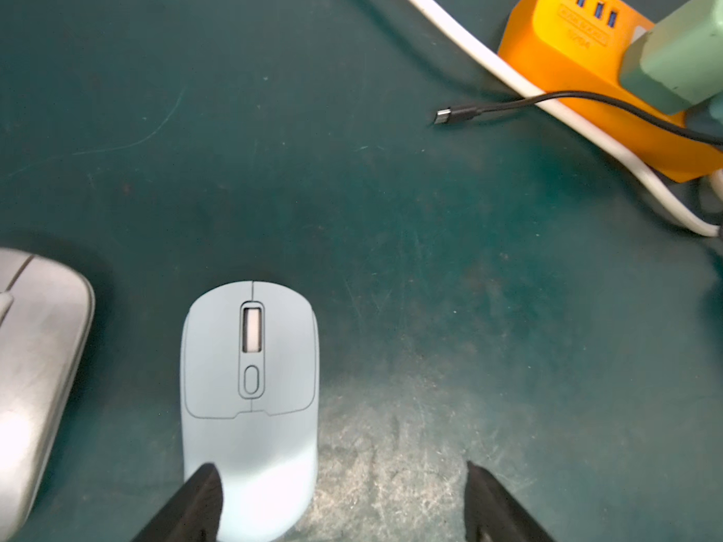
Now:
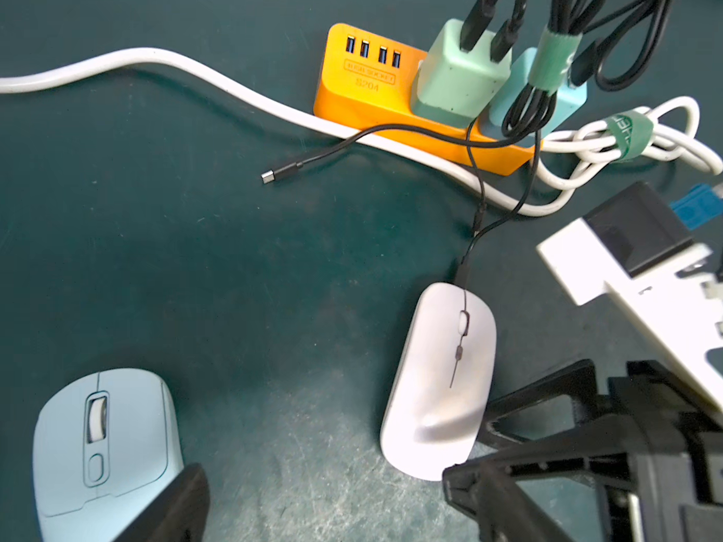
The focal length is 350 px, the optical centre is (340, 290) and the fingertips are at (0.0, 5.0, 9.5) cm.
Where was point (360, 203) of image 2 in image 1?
[525, 173]
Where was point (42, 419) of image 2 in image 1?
[192, 315]
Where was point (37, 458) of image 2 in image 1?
[185, 354]
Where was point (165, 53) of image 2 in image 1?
out of view
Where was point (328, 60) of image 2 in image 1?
[542, 0]
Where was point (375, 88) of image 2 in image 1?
[585, 45]
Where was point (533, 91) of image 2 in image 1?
out of view
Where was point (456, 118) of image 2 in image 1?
[671, 100]
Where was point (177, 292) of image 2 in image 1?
[329, 218]
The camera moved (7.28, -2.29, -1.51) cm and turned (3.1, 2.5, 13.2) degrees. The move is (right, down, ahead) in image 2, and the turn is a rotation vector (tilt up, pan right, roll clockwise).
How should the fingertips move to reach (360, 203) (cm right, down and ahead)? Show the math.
Match in image 1: (525, 173)
Lens distortion: small
Without the rotation = (525, 173) rotated by (-3.1, -2.5, -13.2) degrees = (475, 160)
Disparity in x = 475 − 360 = 115 px
Pixels from centre = 475 − 340 = 135 px
Depth = (focal length × move right − pixels from centre × move ahead) ÷ disparity = (350 × 7.28 − 135 × (-1.51)) ÷ 115 = (2548 − (-203.85)) ÷ 115 = 2751.85 ÷ 115 = 23.9 cm
Right of the camera ≈ 1.4 cm
Down from the camera ≈ -5.6 cm
From the fingertips = (right, down, depth) − fingertips = (1.4, -5.6, 23.9) − (0.0, 5.0, 9.5) = (1.4, -10.6, 14.4) cm
If I closed now, would that point be between the fingertips? no
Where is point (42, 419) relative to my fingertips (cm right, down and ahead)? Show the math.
Match in image 1: (192, 315)
Lens distortion: small
Without the rotation = (192, 315) rotated by (-3.1, -2.5, -13.2) degrees = (185, 371)
Disparity in x = 185 − 42 = 143 px
Pixels from centre = 185 − 340 = -155 px
Depth = (focal length × move right − pixels from centre × move ahead) ÷ disparity = (350 × 7.28 − (-155) × (-1.51)) ÷ 143 = (2548 − 234.05) ÷ 143 = 2313.95 ÷ 143 = 16.2 cm
Right of the camera ≈ -13.9 cm
Down from the camera ≈ 5.6 cm
From the fingertips = (right, down, depth) − fingertips = (-13.9, 5.6, 16.2) − (0.0, 5.0, 9.5) = (-13.9, 0.6, 6.7) cm
If I closed now, would that point be between the fingertips? no
